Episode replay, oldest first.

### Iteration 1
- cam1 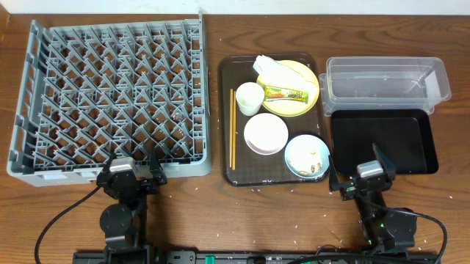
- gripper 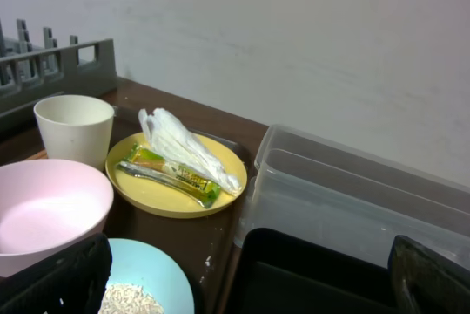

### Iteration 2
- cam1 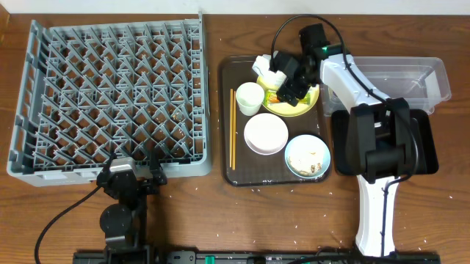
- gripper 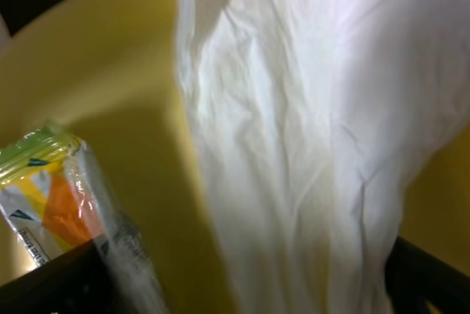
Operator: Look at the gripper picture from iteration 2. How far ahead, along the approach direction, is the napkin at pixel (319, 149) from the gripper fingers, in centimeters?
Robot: about 2.1 centimetres
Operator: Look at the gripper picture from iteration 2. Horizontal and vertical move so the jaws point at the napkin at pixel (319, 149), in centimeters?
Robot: 2.6 centimetres right and 3.1 centimetres up
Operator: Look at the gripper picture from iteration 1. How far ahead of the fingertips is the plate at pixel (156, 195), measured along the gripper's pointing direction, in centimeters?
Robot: about 22.7 centimetres
